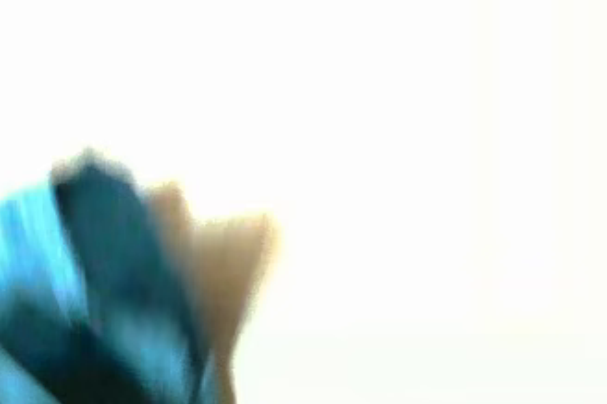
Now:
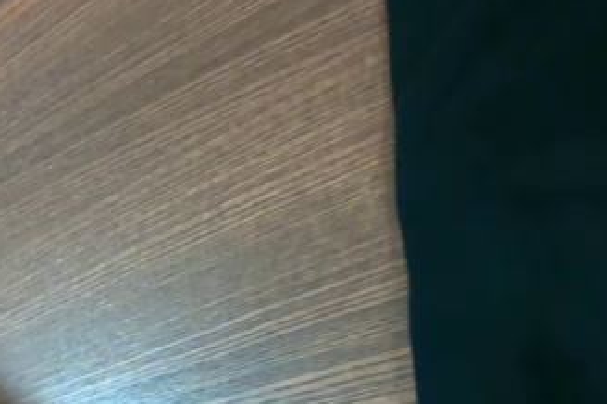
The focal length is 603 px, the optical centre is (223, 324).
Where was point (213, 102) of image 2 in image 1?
out of view
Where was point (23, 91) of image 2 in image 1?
out of view
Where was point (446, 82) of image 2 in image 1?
out of view
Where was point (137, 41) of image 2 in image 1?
out of view
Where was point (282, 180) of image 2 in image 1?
out of view
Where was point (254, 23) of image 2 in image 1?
out of view
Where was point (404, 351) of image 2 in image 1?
out of view
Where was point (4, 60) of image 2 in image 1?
out of view
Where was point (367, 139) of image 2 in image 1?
out of view
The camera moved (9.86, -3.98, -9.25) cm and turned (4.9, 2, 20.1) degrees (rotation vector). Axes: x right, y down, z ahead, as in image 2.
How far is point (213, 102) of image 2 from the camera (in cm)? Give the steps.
Same point in image 1: out of view, so can't triangulate
Depth ≈ 23.4 cm
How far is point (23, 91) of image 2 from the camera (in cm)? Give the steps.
Same point in image 1: out of view, so can't triangulate
Depth ≈ 29.4 cm
